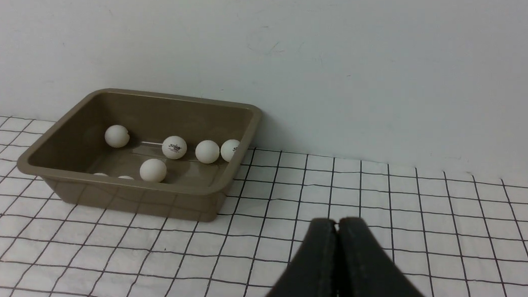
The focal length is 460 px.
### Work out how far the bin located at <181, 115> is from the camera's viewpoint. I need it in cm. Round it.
It's roughly 79 cm from the lens.

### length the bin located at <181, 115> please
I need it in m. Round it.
close to 0.31 m

